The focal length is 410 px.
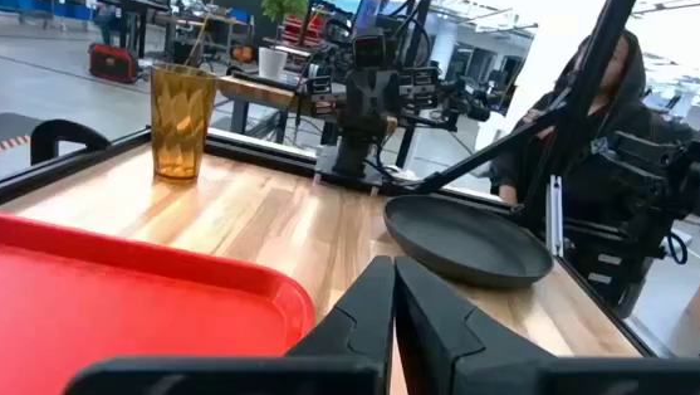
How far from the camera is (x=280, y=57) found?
1994mm

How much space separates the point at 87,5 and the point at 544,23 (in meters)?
5.577

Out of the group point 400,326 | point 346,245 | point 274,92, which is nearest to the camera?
point 400,326

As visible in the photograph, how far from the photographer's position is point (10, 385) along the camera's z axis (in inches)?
10.01

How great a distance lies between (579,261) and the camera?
799mm

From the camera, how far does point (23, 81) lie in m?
4.065

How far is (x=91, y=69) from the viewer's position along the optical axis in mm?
4927

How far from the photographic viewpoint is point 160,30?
534.2 centimetres

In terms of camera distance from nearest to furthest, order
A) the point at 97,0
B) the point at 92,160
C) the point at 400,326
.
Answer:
the point at 400,326 → the point at 92,160 → the point at 97,0

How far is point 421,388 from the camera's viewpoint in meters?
0.077

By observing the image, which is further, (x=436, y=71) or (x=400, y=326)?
(x=436, y=71)

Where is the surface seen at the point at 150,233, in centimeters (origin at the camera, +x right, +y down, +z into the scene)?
(-22.4, 4.0, 46.0)

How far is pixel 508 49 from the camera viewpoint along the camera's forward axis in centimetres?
481.9

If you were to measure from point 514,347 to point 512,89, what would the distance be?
540.5 cm

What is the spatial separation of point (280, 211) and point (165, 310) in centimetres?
26.3

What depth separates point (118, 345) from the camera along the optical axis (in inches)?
11.87

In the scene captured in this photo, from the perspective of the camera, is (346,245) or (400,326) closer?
(400,326)

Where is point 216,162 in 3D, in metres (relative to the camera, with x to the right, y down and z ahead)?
(-0.236, -0.061, 0.728)

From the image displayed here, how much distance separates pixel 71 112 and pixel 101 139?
3.617 m

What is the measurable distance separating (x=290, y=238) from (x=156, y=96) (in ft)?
0.875

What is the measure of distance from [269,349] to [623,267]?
2.539 feet

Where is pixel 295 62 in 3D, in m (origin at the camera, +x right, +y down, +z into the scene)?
(-0.283, -0.709, 2.154)

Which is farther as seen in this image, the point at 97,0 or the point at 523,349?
the point at 97,0
